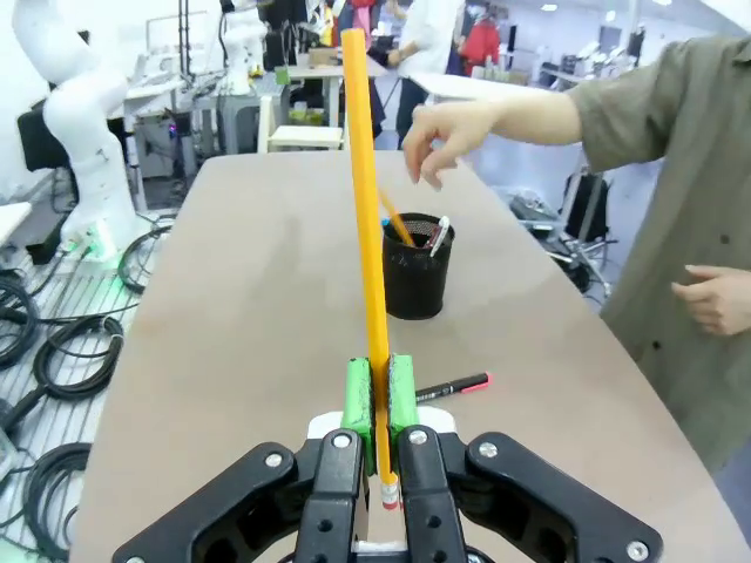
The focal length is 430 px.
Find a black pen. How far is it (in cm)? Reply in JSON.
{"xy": [478, 381], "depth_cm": 40.7}
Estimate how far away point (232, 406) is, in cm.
37.1
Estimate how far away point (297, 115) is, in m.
3.623
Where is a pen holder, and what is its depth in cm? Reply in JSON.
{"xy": [413, 275], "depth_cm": 45.3}
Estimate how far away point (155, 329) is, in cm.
44.4
